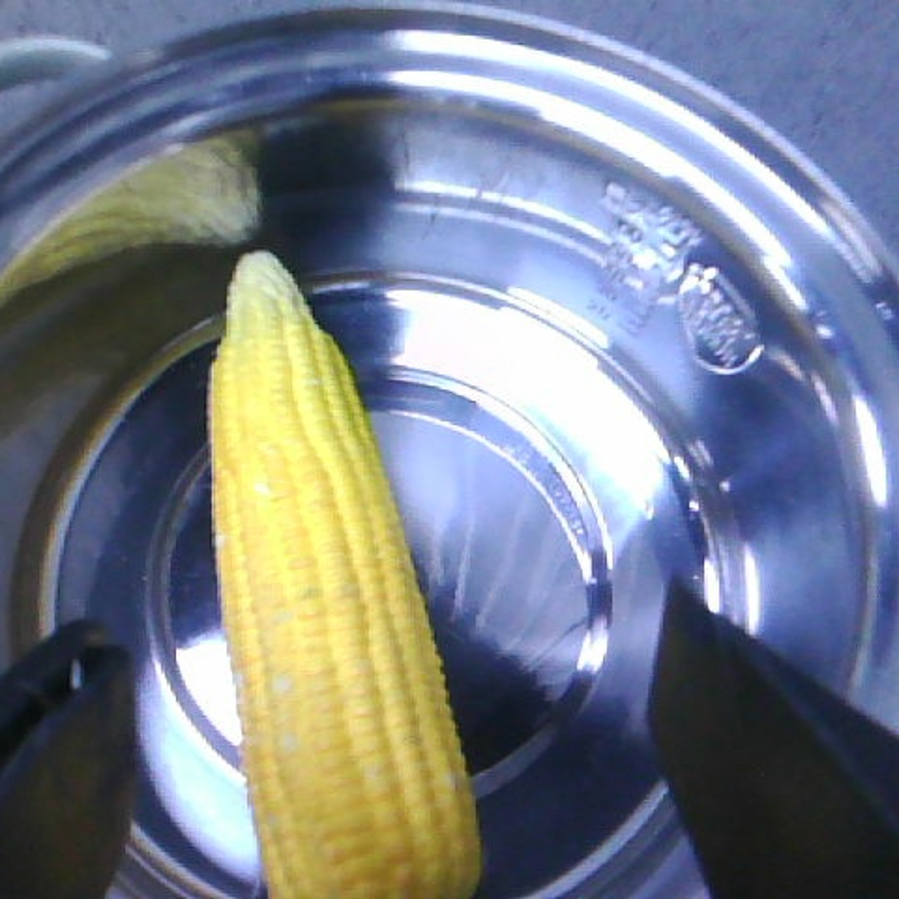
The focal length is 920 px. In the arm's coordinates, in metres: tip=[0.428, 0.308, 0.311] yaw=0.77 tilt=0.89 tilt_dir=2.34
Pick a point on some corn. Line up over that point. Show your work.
Corn: pixel (351, 753)
Spot straight below the gripper: (394, 799)
Error right in the picture ≈ -0.009 m
Error up in the picture ≈ 0.009 m
Picture right, in the arm's axes = (cos(yaw), sin(yaw)) = (cos(0.77), sin(0.77)) = (0.718, 0.696)
Picture up, in the arm's axes = (-sin(yaw), cos(yaw)) = (-0.696, 0.718)
Move = error right * picture right + error up * picture up = -0.009 * (0.718, 0.696) + 0.009 * (-0.696, 0.718) = (-0.013, 0.000) m
New position = tip + move = (0.428, 0.308) + (-0.013, 0.000) = (0.415, 0.308) m
Length of the move = sqrt((-0.013)^2 + 0.000^2) = 0.013 m
Lined up already (within 0.02 m)? 0.013 < 0.02, so yes
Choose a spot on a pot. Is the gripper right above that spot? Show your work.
Pot: pixel (647, 364)
Spot straight below the gripper: (394, 799)
Error right in the picture ≈ 0.073 m
Error up in the picture ≈ 0.114 m
Picture right, in the arm's axes = (cos(yaw), sin(yaw)) = (cos(0.77), sin(0.77)) = (0.718, 0.696)
Picture up, in the arm's axes = (-sin(yaw), cos(yaw)) = (-0.696, 0.718)
Move = error right * picture right + error up * picture up = 0.073 * (0.718, 0.696) + 0.114 * (-0.696, 0.718) = (-0.027, 0.133) m
New position = tip + move = (0.428, 0.308) + (-0.027, 0.133) = (0.401, 0.441) m
Length of the move = sqrt((-0.027)^2 + 0.133^2) = 0.136 m
Lined up (within 0.02 m)? 0.136 >= 0.02, so no
